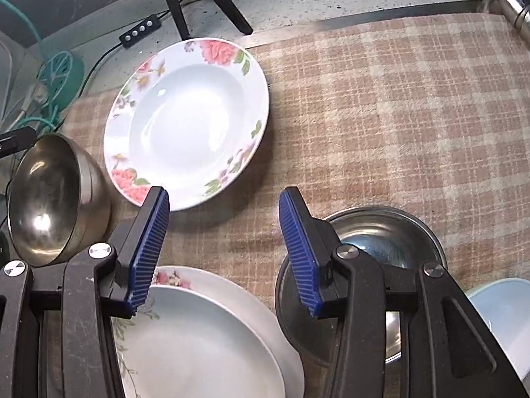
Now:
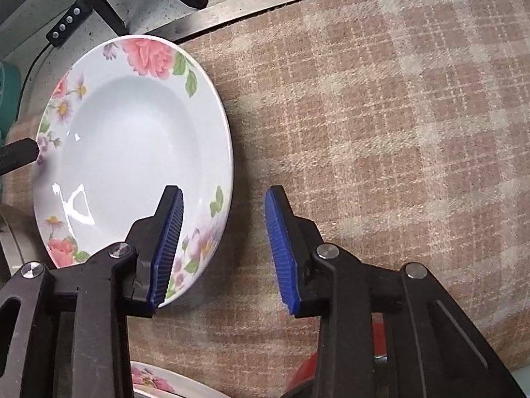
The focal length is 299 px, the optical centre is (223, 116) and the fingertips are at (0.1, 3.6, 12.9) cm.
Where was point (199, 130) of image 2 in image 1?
[247, 95]
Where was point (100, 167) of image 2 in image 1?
[164, 122]
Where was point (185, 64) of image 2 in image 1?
[243, 56]
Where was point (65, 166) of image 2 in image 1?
[136, 120]
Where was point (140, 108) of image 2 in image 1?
[204, 85]
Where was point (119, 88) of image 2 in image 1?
[190, 71]
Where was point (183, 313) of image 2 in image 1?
[213, 226]
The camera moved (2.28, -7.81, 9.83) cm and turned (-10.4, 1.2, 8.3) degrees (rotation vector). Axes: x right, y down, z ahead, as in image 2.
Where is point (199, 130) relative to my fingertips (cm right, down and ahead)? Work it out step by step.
Same point in image 1: (247, 95)
Lens distortion: small
With the camera's turn undone = (247, 95) rotated by (10.4, -1.2, -8.3) degrees = (234, 36)
Parallax in y = 36 - 130 = -94 px
Pixels from centre = 36 - 116 = -80 px
Depth = (focal length * move down - pixels from centre * move ahead) / parallax = (299 * (-7.81) - (-80) * 9.83) / (-94) = (-2335.19 - (-786.4)) / (-94) = -1548.79 / (-94) = 16.5 cm
Right of the camera = (x - centre x) * depth / focal length = (199 - 223) * 16.5 / 299 = -1.3 cm
Down from the camera = (y - centre y) * depth / focal length = (130 - 116) * 16.5 / 299 = 0.8 cm
Offset = (right, down, depth) - fingertips = (-1.3, 0.8, 16.5) - (0.1, 3.6, 12.9) = (-1.4, -2.8, 3.6) cm
Is that point where the fingertips would close? no
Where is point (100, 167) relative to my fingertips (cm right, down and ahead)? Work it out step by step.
Same point in image 1: (164, 122)
Lens distortion: small
With the camera's turn undone = (164, 122) rotated by (10.4, -1.2, -8.3) degrees = (154, 77)
Parallax in y = 77 - 167 = -90 px
Pixels from centre = 77 - 116 = -39 px
Depth = (focal length * move down - pixels from centre * move ahead) / parallax = (299 * (-7.81) - (-39) * 9.83) / (-90) = (-2335.19 - (-383.37)) / (-90) = -1951.82 / (-90) = 21.7 cm
Right of the camera ≈ -9.6 cm
Down from the camera ≈ 4.0 cm
Offset = (right, down, depth) - fingertips = (-9.6, 4.0, 21.7) - (0.1, 3.6, 12.9) = (-9.7, 0.4, 8.8) cm
Is that point where the fingertips would close? no
